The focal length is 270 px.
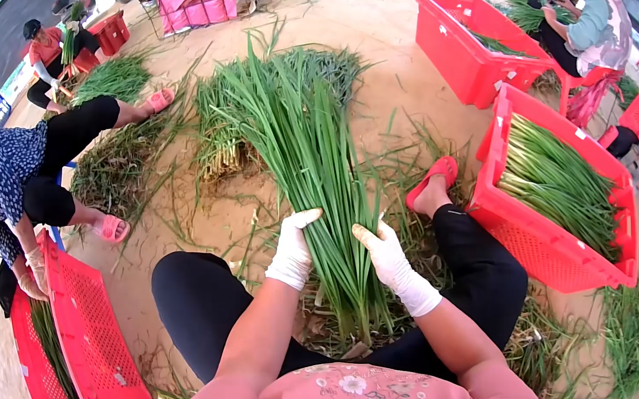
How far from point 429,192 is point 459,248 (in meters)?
0.25

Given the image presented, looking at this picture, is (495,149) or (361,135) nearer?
(495,149)

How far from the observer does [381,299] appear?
460mm

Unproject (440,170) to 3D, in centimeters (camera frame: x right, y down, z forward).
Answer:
(37.1, -9.0, 76.4)

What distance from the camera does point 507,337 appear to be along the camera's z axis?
0.36 m

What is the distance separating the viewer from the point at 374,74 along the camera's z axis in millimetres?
1057

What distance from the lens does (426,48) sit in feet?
3.60

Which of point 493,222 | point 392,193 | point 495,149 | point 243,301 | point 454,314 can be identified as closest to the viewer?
point 454,314

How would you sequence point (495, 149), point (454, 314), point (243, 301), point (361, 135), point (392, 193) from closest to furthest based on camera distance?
point (454, 314) < point (243, 301) < point (495, 149) < point (392, 193) < point (361, 135)

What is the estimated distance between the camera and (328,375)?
10.27 inches

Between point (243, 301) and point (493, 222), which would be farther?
point (493, 222)

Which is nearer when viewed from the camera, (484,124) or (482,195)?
(482,195)

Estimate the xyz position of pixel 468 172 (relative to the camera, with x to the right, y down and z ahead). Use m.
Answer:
(0.517, -0.093, 0.828)

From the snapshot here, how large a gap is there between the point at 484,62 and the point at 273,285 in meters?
0.96

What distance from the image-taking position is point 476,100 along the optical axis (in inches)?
36.59

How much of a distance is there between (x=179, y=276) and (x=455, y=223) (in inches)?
22.75

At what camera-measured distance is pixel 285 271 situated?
0.41m

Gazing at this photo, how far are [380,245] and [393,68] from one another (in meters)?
0.97

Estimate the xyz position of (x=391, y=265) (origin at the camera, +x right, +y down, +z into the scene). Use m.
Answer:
(0.106, 0.099, 0.383)

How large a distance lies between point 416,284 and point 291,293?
0.19 m

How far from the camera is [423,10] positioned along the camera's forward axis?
95.5cm

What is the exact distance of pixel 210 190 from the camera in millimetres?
862

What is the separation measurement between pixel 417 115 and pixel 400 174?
0.923ft
